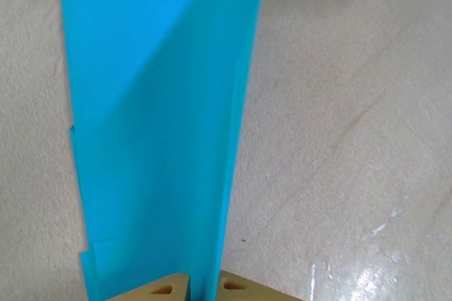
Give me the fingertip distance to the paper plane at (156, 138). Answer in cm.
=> 5.2 centimeters.
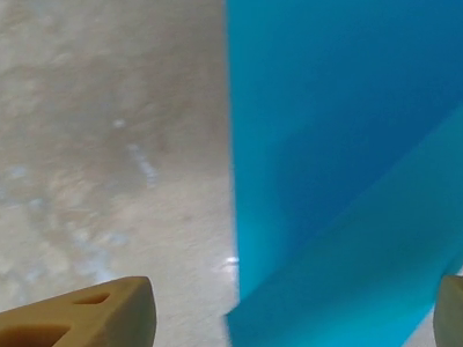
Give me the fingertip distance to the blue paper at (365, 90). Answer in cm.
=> 4.6 centimeters.
